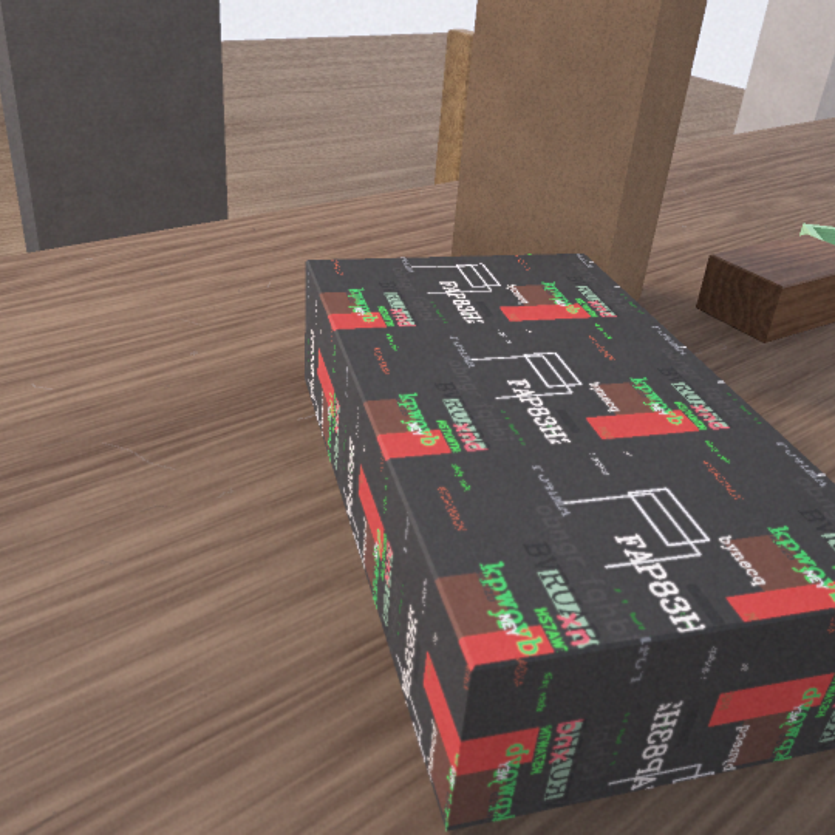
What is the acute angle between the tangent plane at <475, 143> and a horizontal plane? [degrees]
90°

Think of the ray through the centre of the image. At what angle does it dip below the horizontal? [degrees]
32°

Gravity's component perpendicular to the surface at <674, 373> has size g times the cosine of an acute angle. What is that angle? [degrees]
0°

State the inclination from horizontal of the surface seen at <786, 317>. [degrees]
90°

